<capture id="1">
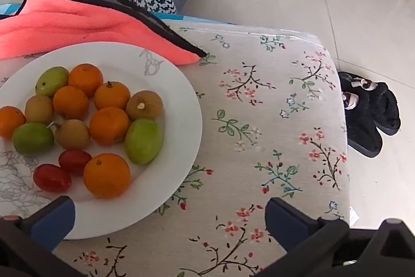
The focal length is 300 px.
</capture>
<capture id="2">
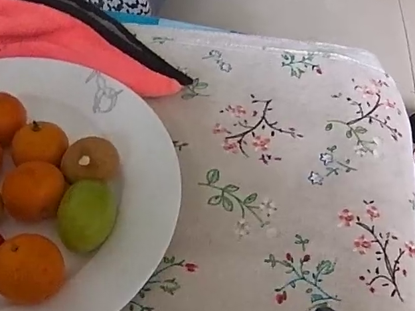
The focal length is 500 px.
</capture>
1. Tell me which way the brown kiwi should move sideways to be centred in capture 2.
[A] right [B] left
[A]
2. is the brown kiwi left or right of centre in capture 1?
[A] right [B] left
[B]
